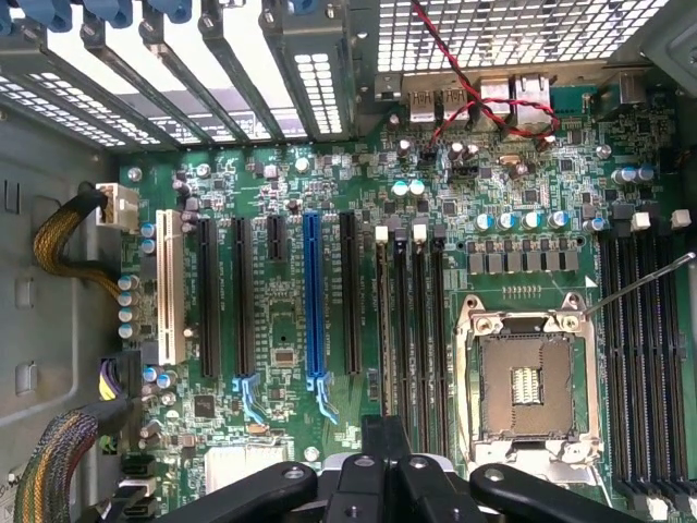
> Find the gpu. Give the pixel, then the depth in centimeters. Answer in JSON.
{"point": null, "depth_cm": null}
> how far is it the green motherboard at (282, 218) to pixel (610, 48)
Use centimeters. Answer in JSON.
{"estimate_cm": 18.1}
